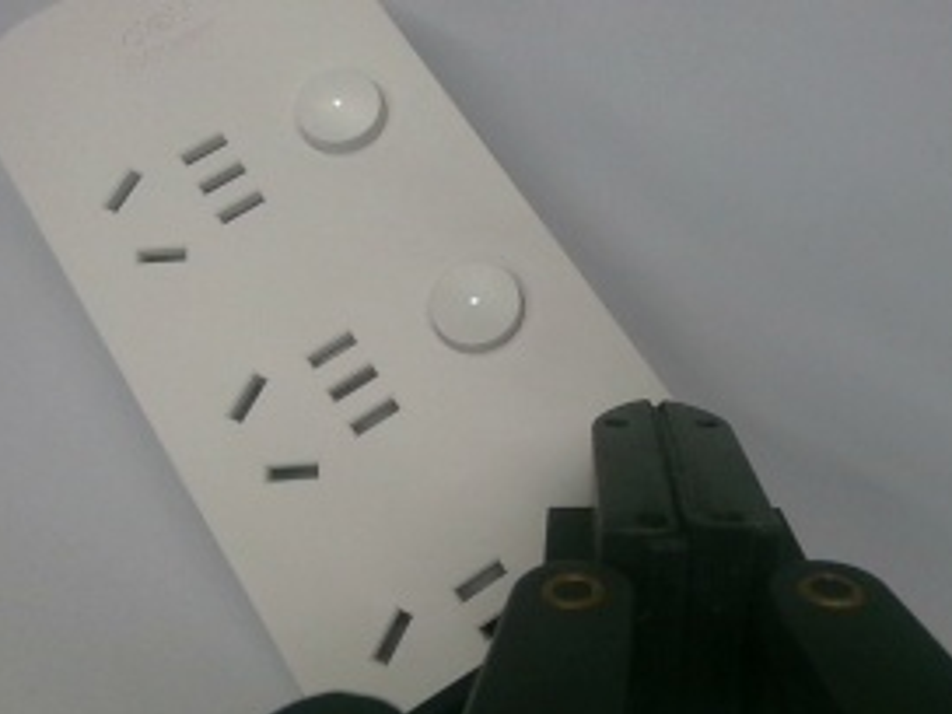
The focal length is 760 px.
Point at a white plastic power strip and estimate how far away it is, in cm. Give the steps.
Location: (376, 358)
Edges: (144, 406), (515, 193)
Size in pixels = sqrt((515 - 144)^2 + (406 - 193)^2) = 428 px
Physical size: about 6.6 cm
Depth = focal length * physical size / size in pixels = 760 * 6.6 / 428 = 11.7 cm
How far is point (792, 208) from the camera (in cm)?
16.0
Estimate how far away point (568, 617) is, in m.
0.067
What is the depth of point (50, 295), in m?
0.150
